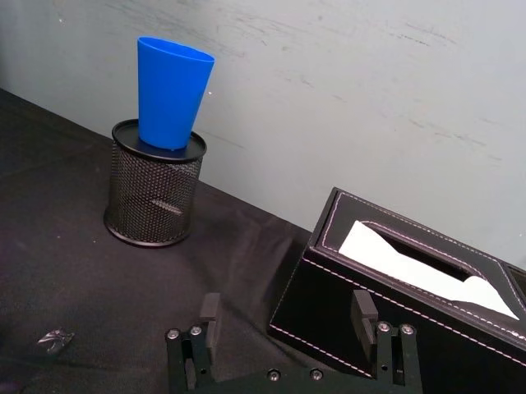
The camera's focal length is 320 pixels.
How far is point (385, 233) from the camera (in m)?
0.272
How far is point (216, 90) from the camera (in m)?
0.713
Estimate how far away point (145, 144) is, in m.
0.282
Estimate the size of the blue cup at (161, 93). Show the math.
Real size ≈ 9.5 cm
Edge pixels: (146, 142), (178, 43)
Size in the image = sqrt((178 - 146)^2 + (142 - 43)^2) = 104 px
